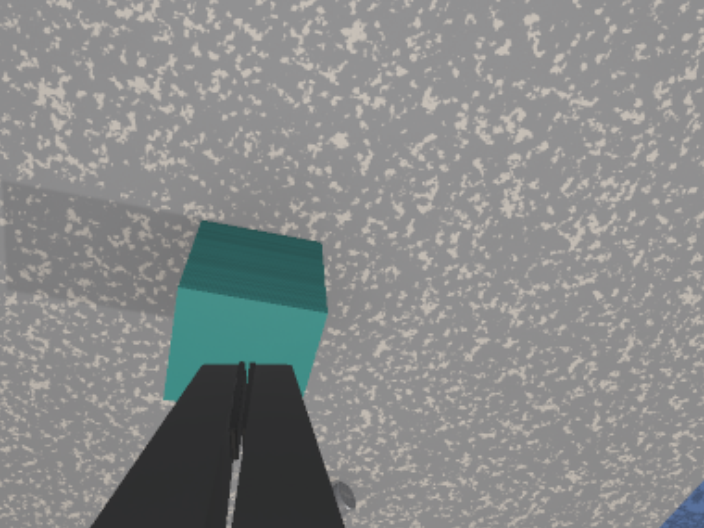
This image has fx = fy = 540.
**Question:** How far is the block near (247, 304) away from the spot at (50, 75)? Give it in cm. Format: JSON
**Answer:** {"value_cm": 8.1}

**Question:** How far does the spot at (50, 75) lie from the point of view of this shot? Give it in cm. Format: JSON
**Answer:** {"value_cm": 13.5}

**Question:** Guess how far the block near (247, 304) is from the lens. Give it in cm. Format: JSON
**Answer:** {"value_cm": 13.3}

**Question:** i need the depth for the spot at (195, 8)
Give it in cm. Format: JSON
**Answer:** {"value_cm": 13.1}

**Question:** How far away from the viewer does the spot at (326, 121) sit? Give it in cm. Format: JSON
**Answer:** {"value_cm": 14.9}

